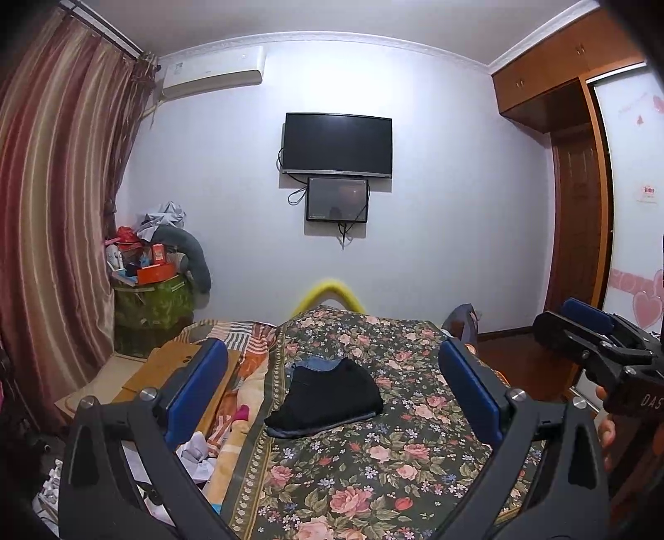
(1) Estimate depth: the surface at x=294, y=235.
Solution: Around 66.6 in
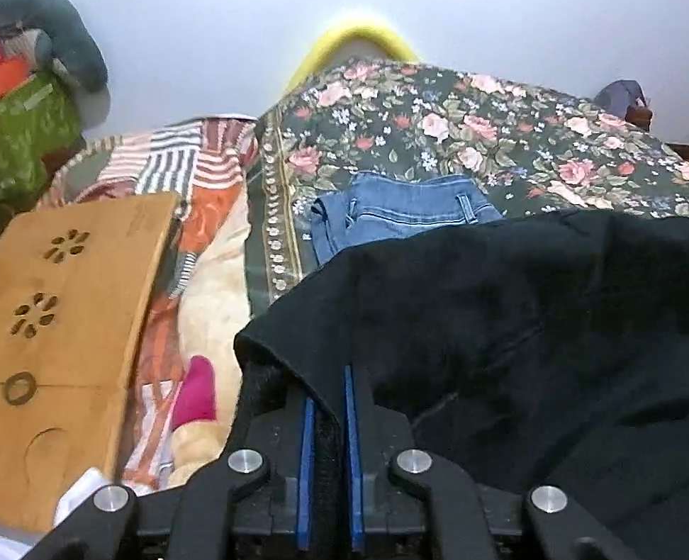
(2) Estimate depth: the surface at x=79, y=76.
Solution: Around 44.0 in
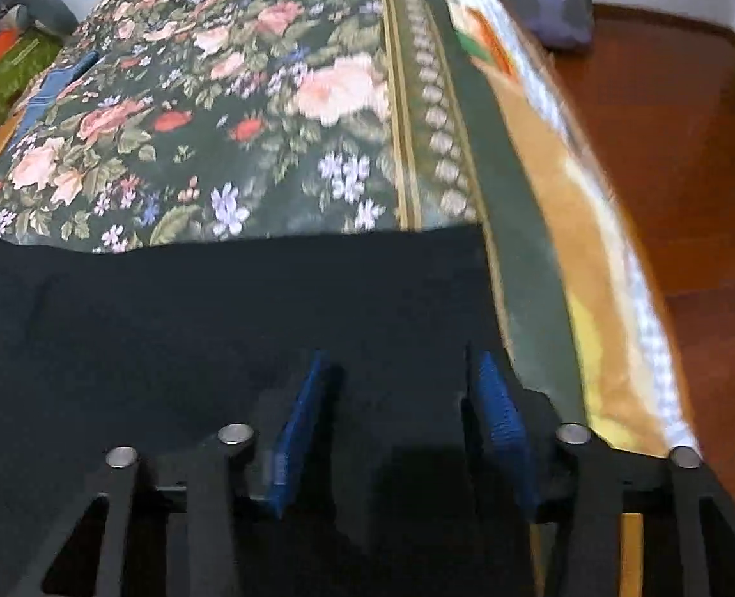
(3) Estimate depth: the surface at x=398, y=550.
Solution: Around 4.3 in
